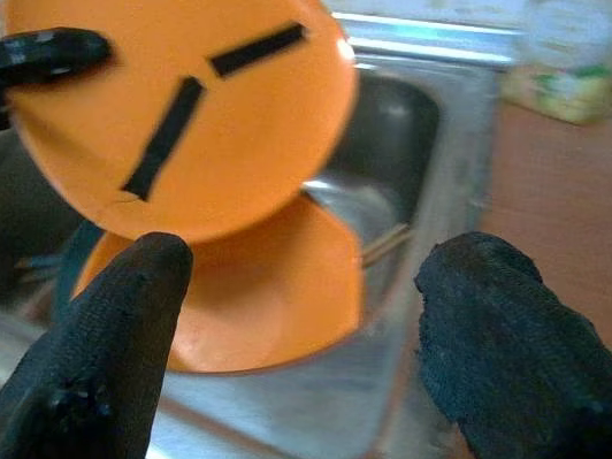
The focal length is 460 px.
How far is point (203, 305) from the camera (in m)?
0.353
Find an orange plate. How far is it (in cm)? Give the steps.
Position in the image: (175, 1)
Endpoints: (20, 88), (354, 88)
Size in pixels = 354 - 20 = 334 px
Real size ≈ 21.7 cm
Depth = focal length * real size / size in pixels = 460 * 21.7 / 334 = 29.9 cm
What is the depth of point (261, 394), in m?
0.179
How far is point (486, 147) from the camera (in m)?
0.330
